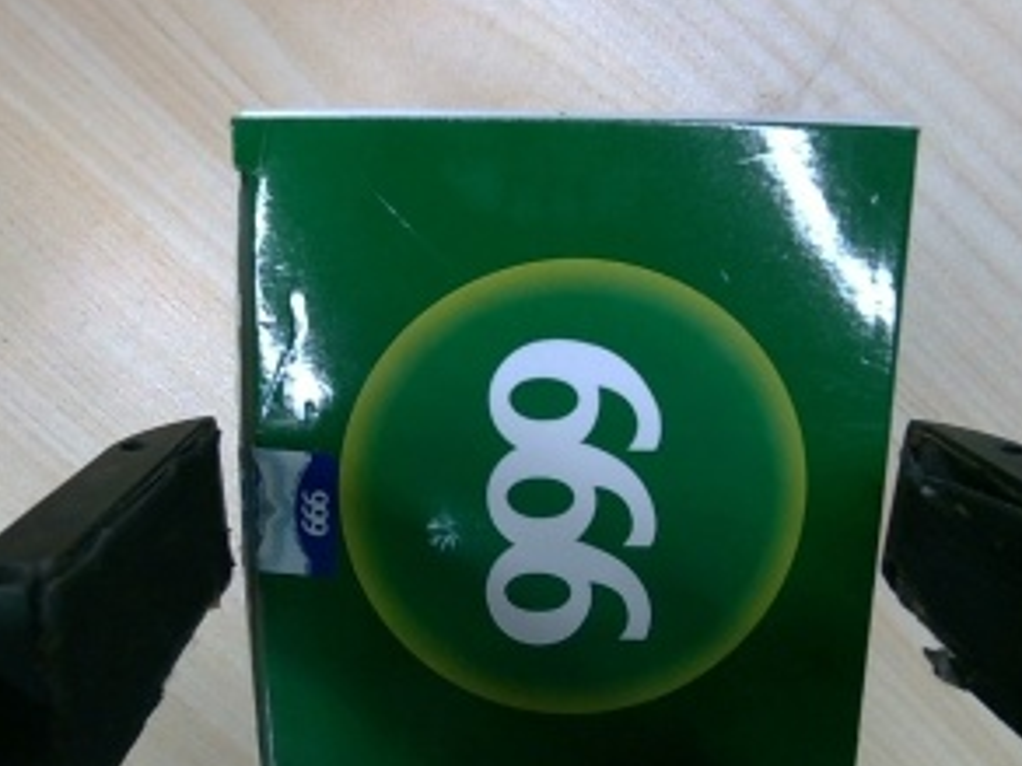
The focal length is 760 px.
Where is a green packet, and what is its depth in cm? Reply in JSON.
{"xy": [572, 316], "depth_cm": 8.5}
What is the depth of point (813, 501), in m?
0.086
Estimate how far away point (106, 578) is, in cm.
6.7
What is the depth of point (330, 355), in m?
0.086
